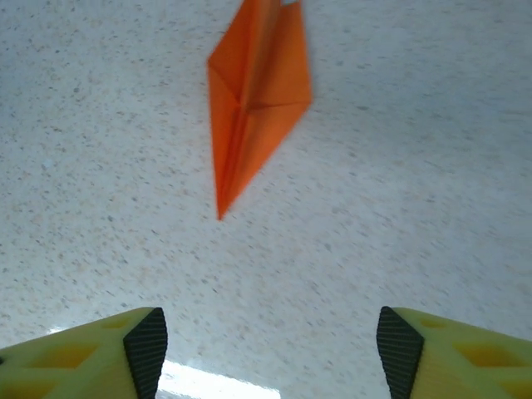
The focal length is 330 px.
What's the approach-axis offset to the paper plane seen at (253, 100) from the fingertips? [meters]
0.223 m
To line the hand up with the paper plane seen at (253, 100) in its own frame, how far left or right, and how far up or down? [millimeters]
left: 14 mm / up: 27 mm
